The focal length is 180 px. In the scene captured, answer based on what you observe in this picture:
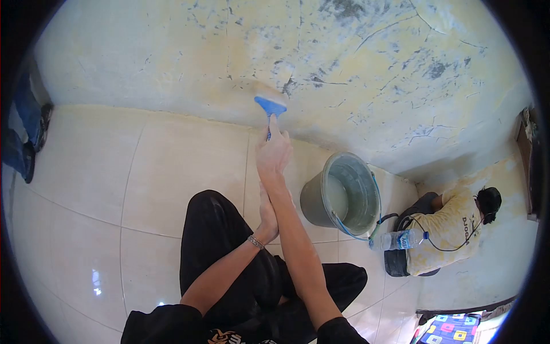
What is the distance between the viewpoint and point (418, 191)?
1.140 meters

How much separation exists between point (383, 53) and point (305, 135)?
0.437 metres

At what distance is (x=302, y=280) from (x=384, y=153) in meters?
0.762

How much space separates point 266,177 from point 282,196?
4.9 cm

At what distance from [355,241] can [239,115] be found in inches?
28.42

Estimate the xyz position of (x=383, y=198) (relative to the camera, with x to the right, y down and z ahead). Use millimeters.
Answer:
(693, 138, 937)

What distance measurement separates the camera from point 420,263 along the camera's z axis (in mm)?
574

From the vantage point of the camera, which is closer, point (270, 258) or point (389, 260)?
point (270, 258)

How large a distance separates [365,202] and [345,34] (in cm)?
55.6

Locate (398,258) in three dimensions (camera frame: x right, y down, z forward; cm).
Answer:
(66.5, 43.5, 67.8)

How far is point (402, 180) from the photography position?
3.488ft

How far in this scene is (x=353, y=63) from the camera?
34.4 centimetres

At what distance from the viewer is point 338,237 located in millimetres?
685

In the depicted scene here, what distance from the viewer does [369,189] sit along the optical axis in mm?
592

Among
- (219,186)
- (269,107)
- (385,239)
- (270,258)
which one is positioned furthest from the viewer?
(385,239)

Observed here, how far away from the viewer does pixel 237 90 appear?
459mm

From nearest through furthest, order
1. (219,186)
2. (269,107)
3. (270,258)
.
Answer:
(269,107) < (270,258) < (219,186)

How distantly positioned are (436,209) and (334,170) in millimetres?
781

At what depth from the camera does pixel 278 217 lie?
0.339 metres

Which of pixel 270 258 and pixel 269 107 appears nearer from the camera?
pixel 269 107

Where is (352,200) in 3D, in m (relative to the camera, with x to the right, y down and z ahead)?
(0.318, 0.096, 0.650)

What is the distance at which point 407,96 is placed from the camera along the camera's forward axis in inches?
15.63

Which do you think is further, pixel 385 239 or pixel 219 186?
pixel 385 239
